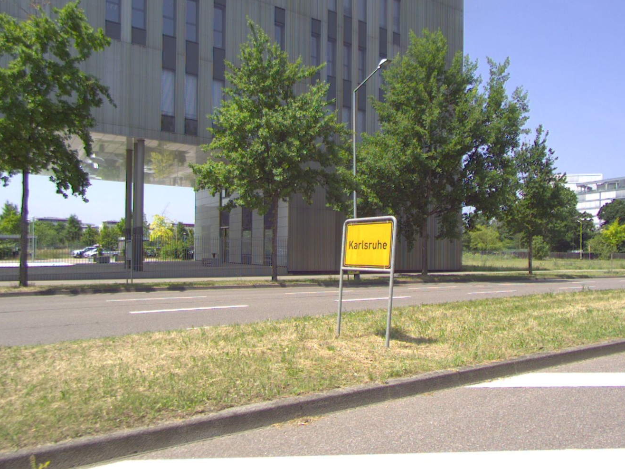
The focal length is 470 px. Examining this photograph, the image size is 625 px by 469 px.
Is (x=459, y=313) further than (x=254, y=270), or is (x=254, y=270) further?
(x=254, y=270)

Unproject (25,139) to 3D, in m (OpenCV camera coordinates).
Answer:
(-10.05, -3.19, 16.11)

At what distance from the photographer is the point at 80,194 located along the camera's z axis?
17458 millimetres

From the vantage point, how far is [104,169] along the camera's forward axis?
121 ft

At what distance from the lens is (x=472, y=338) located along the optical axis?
646 centimetres

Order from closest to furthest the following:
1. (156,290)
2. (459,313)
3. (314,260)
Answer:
(459,313) → (156,290) → (314,260)

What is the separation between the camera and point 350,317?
834 cm

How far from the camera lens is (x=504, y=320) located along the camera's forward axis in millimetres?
8502

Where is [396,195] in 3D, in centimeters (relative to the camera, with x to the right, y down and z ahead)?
(443, -200, 2502)

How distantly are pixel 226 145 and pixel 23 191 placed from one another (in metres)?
9.04

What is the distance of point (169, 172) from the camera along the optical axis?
3767 centimetres

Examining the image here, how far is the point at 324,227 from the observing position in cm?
3129

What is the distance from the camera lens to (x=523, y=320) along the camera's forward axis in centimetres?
848

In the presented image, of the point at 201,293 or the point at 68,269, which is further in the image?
the point at 68,269

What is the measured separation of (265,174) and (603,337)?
17.1 meters

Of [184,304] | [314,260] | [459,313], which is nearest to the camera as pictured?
[459,313]

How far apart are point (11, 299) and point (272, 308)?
7.51 metres

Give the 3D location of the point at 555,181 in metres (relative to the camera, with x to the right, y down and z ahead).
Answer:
(16.59, -3.47, 32.60)

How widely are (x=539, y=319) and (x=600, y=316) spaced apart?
3.98 feet

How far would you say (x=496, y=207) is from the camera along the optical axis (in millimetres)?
33736

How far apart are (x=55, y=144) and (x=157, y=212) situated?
121ft

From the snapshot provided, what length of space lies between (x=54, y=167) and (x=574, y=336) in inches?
648

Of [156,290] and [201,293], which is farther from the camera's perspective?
[156,290]
